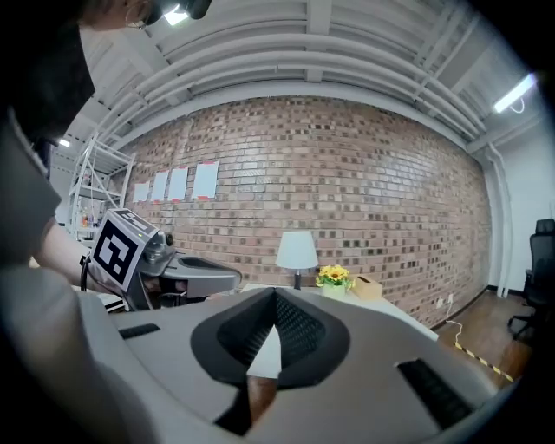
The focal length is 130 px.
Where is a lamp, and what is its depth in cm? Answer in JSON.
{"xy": [297, 251], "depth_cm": 57.2}
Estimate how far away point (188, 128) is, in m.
0.995
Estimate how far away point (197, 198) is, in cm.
90.6
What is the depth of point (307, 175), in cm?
84.7
